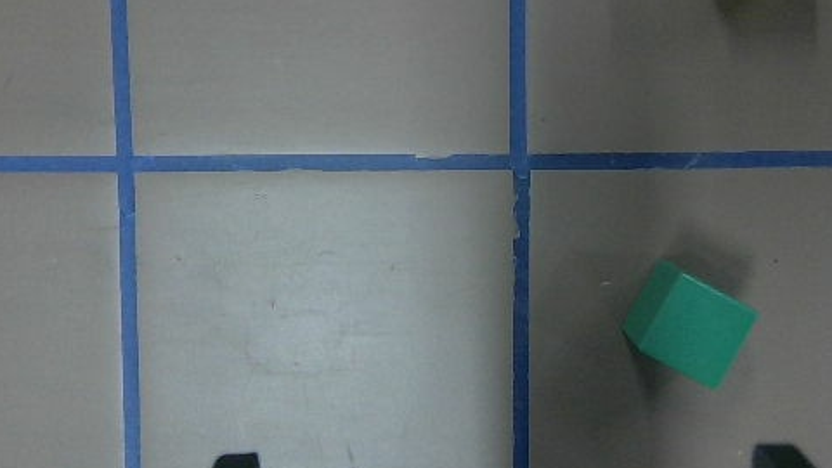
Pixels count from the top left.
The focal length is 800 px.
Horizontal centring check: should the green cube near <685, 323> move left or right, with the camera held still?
left
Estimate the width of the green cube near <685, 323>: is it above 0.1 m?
no
